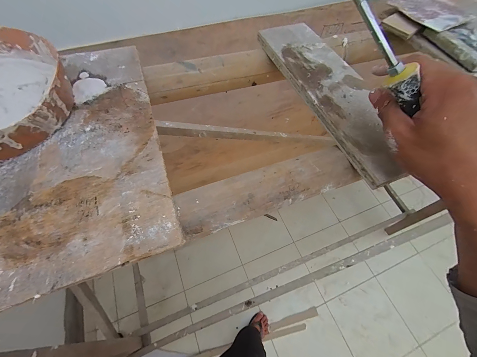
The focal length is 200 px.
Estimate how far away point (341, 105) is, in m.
0.300
